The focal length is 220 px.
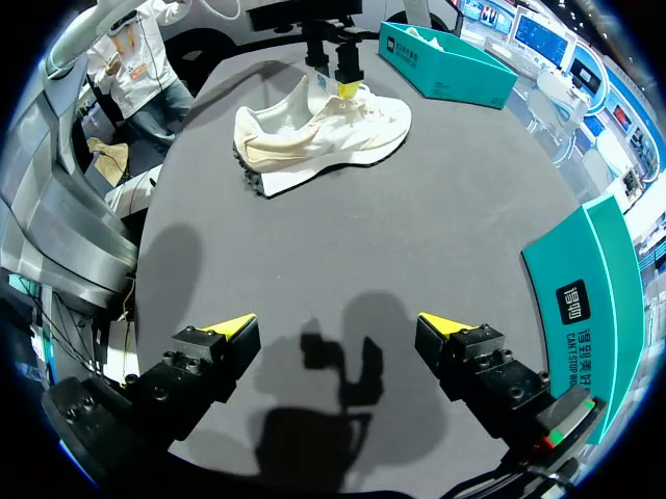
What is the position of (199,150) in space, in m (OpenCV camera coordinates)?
(-0.278, -0.180, 0.355)

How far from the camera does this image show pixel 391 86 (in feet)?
1.466

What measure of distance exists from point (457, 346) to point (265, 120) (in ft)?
1.016

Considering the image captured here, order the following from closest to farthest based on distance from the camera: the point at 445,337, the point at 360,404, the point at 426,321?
the point at 445,337 < the point at 426,321 < the point at 360,404

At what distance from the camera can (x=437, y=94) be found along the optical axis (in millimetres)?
414

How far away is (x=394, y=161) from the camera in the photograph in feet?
1.073

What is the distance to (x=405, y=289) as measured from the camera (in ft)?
0.800

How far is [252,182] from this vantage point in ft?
0.987

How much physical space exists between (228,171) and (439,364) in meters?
0.375

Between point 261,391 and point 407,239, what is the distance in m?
0.254

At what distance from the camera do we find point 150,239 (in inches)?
10.69

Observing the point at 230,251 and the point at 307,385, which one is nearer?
the point at 307,385

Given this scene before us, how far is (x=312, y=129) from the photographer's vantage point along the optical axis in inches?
9.41

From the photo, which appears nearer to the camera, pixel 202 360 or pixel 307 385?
pixel 202 360

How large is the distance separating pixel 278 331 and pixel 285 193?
18.3cm

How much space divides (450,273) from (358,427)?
8.46 inches

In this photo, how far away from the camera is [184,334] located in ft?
0.217

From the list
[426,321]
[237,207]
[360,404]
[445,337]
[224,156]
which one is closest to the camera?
[445,337]

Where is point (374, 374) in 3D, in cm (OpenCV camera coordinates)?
(3.9, 14.6, 20.3)

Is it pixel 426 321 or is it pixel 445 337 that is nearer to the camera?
pixel 445 337

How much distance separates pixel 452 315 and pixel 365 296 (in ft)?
0.360

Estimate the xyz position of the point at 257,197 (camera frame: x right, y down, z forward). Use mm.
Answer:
(-115, -61, 300)

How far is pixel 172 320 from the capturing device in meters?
0.221
